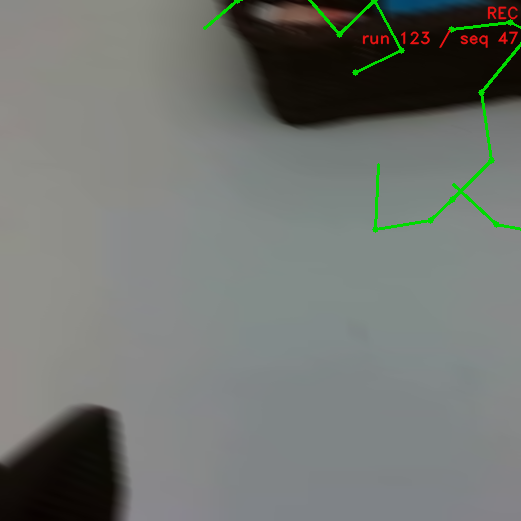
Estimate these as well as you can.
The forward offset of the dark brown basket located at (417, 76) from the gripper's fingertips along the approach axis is 28 cm.
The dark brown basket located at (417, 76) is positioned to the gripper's right.
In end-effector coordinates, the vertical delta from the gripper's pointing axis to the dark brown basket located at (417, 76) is 3 cm up.
